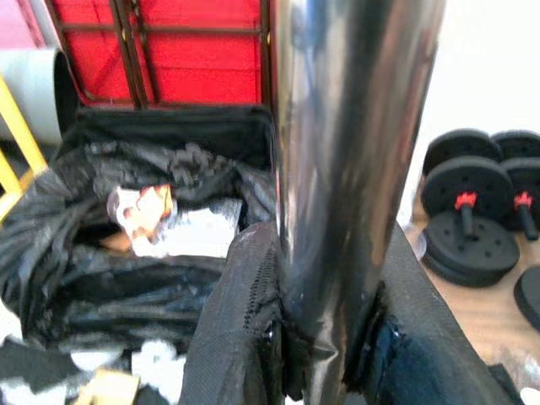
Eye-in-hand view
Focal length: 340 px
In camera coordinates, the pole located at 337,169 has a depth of 68 mm.
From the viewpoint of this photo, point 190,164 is 733 mm away.
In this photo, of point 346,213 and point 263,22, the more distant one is point 263,22.
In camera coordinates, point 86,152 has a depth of 747 mm.
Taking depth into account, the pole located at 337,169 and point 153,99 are 1079 mm apart.
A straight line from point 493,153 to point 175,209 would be 824 mm long.
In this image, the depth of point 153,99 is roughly 1040 mm.
